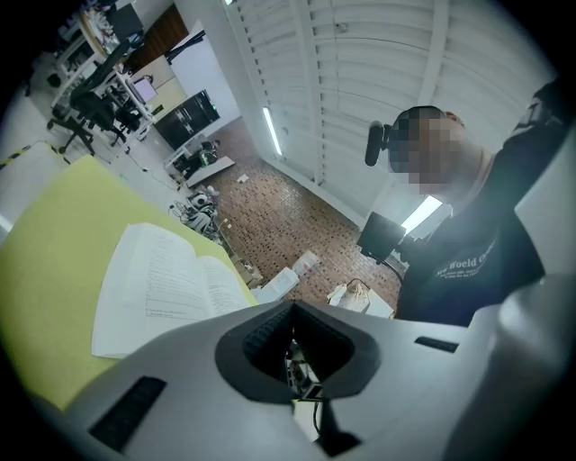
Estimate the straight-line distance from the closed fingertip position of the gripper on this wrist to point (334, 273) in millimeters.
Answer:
2496

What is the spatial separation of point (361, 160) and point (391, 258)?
1.897m

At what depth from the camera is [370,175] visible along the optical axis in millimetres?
2057

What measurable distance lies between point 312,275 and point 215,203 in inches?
127.64

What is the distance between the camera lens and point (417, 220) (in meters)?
1.405

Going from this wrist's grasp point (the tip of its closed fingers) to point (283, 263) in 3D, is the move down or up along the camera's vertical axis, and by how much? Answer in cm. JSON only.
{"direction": "down", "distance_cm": 54.4}

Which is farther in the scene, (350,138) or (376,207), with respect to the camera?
(376,207)

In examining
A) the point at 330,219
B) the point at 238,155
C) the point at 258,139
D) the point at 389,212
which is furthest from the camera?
the point at 238,155

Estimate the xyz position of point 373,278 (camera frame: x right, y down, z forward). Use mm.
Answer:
(1510, 836, 2199)

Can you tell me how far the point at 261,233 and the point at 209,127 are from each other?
745.7cm

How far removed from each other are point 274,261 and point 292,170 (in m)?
2.532

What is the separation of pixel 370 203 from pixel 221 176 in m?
4.474

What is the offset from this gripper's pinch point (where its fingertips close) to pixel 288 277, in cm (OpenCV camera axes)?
(-5.4, 70.2, 211.5)

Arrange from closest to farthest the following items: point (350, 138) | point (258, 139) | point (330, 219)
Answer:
point (350, 138) < point (330, 219) < point (258, 139)

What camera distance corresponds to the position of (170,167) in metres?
2.856

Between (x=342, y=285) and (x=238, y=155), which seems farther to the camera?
(x=238, y=155)

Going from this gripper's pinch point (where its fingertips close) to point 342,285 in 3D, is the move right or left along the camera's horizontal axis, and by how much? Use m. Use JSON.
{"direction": "right", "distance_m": 0.771}

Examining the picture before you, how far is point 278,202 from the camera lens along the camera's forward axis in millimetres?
3252

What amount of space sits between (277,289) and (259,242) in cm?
112.2

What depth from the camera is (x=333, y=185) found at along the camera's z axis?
10.075 ft

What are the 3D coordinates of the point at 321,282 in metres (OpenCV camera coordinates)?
(0.553, 0.895, 2.355)

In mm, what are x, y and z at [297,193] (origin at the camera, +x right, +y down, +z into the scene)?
(153, -980, 3262)

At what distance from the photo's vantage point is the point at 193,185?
12.071 ft

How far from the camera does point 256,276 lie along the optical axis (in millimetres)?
2221

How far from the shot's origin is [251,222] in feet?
10.297

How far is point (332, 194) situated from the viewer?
3303 mm

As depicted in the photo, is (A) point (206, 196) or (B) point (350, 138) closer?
(B) point (350, 138)
